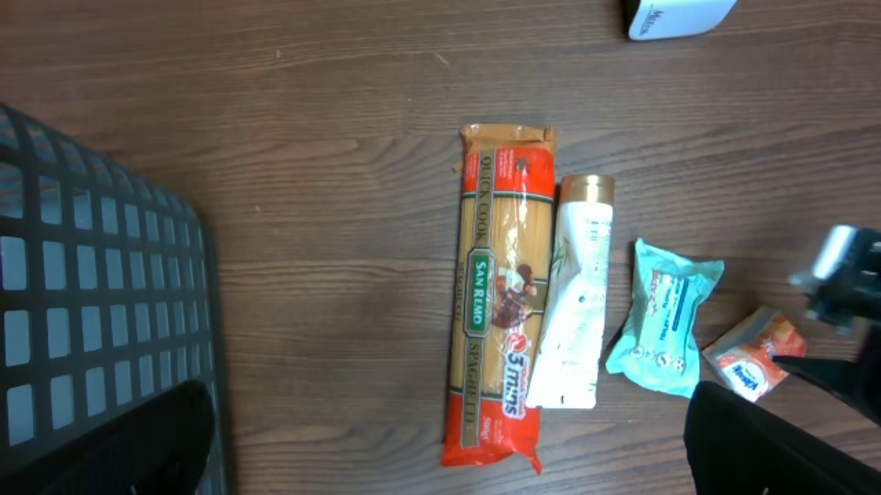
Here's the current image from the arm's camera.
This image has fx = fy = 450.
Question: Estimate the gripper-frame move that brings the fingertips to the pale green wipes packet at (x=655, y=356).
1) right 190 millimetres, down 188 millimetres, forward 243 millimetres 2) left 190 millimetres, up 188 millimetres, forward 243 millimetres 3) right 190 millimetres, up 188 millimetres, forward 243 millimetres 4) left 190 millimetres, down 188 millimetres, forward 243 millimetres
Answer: 1)

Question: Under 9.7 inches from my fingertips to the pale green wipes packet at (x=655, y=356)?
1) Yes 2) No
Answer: 2)

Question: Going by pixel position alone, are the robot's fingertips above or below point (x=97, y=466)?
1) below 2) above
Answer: 2)

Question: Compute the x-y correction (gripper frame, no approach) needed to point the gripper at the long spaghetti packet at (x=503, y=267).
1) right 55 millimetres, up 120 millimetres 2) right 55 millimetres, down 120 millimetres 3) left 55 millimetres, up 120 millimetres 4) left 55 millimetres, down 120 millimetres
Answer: 2)

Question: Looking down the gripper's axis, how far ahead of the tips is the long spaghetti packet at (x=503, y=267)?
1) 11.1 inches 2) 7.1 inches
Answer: 1)

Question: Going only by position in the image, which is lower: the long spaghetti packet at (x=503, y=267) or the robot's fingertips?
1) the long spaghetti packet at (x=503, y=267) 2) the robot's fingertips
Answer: 2)

